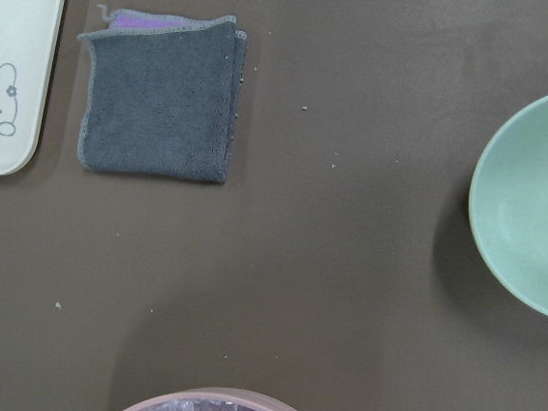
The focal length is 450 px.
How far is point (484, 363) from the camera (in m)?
0.308
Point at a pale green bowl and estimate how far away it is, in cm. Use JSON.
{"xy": [523, 203], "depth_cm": 30.0}
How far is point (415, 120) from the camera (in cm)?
32.5
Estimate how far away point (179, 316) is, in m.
0.353
